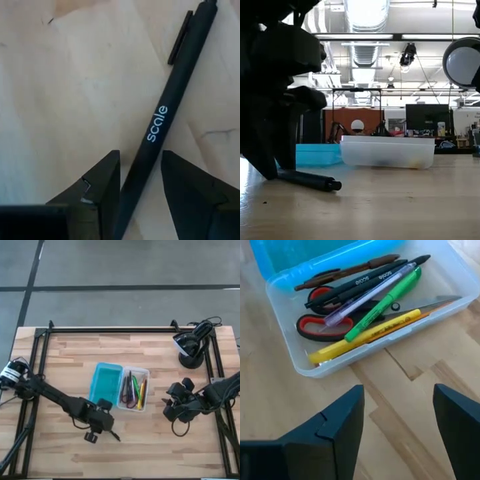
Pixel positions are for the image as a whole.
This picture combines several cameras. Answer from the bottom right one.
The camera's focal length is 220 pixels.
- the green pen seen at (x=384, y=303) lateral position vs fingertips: 1.0 centimetres to the left.
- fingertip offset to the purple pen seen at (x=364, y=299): 3.4 centimetres to the left / 3.2 centimetres up / 16.5 centimetres forward.
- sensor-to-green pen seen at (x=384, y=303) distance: 24.8 centimetres.
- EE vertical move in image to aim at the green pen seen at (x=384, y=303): Up.
